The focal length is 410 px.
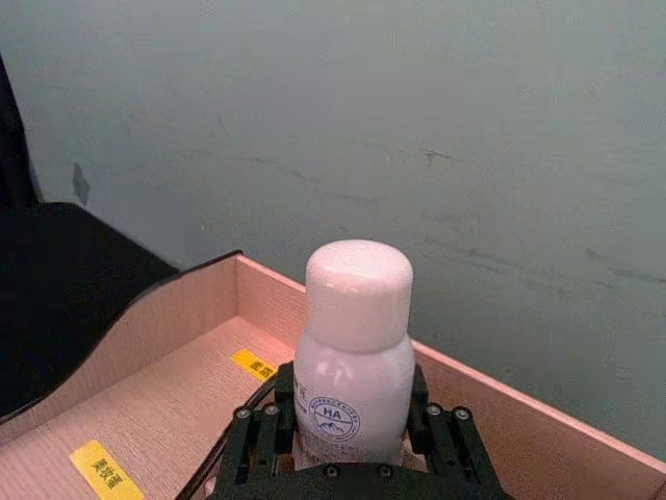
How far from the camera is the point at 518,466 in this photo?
21.0 cm

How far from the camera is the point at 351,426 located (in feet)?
0.415

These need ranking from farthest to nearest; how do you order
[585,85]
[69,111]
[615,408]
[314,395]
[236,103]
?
[69,111], [236,103], [615,408], [585,85], [314,395]

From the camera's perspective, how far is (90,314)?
453mm

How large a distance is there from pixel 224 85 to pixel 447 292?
273mm

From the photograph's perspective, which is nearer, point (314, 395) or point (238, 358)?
point (314, 395)

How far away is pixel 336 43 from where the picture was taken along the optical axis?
0.291 m

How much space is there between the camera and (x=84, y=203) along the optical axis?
70.2 cm

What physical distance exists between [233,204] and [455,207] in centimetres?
24.4

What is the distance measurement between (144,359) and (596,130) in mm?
301

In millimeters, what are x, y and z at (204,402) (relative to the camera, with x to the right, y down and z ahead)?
(-77, 93, 250)

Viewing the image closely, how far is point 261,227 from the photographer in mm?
415

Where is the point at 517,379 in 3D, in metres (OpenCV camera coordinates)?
(0.133, 0.092, 0.289)

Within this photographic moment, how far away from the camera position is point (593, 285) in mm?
238

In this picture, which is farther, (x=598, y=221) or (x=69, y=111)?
(x=69, y=111)

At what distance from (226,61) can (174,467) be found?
32.4cm

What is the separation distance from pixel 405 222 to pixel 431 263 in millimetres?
36

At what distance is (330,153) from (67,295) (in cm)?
37.0

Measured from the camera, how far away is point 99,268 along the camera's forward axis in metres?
0.537

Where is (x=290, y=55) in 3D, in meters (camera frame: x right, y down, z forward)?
(-0.031, -0.153, 0.320)

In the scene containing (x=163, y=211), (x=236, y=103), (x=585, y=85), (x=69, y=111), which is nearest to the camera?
(x=585, y=85)

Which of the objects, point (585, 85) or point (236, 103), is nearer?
point (585, 85)

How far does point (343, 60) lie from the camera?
11.50 inches
